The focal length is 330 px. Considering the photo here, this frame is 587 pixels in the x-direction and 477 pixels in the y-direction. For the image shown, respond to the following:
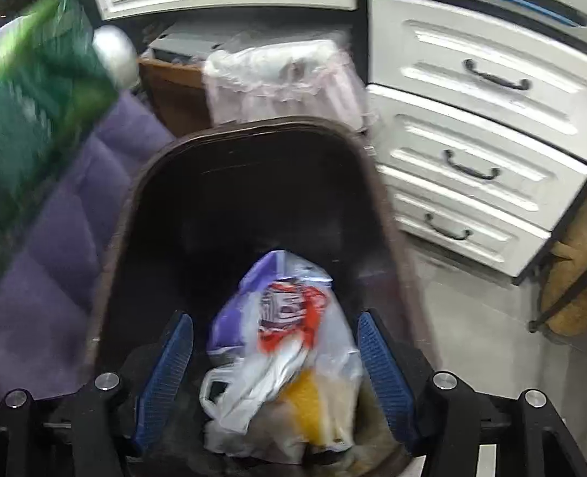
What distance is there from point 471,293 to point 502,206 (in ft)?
0.839

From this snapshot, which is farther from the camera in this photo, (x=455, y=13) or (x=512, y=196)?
(x=512, y=196)

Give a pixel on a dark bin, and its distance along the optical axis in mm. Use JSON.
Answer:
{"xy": [143, 184], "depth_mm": 262}

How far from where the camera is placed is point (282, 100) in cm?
59.5

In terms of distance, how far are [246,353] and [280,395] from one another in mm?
55

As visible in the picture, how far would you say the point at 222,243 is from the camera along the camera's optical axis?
38.6cm

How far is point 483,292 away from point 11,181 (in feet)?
2.771

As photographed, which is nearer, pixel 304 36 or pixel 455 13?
pixel 455 13

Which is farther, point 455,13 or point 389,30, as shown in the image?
point 389,30

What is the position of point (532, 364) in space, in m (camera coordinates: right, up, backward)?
(0.550, -0.290, -0.579)

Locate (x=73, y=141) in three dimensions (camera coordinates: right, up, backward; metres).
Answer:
(-0.061, 0.027, -0.076)

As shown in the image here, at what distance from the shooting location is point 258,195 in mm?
344

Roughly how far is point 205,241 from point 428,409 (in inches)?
13.03

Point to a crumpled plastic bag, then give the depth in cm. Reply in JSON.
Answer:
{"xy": [279, 352], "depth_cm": 30.2}

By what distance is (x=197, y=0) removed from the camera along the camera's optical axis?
53.3 centimetres

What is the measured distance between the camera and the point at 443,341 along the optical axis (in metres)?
0.653

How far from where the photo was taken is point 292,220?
0.370 meters

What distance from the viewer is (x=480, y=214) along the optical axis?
58.3 cm

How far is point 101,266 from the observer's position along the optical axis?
29.4 cm
